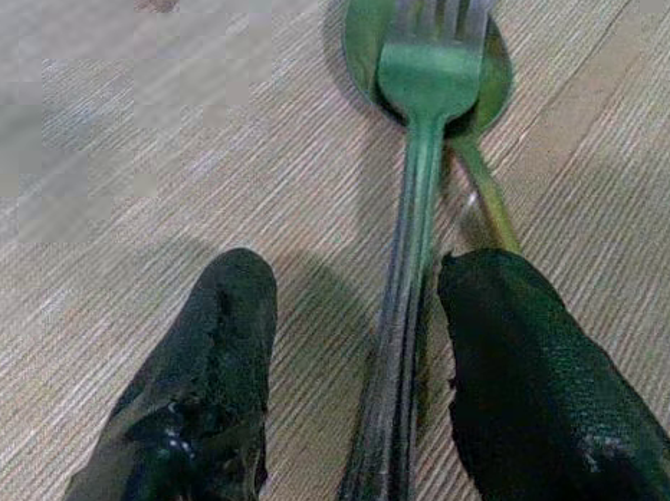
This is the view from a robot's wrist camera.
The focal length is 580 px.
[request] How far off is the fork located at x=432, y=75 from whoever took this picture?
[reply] 13.7 centimetres
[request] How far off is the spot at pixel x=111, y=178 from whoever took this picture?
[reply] 12.4 centimetres
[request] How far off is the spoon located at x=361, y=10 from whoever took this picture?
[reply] 14.9 centimetres
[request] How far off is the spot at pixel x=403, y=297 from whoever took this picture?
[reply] 11.2 centimetres
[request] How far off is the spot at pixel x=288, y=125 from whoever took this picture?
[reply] 13.4 centimetres
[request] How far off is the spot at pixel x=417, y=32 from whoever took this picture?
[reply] 14.5 centimetres
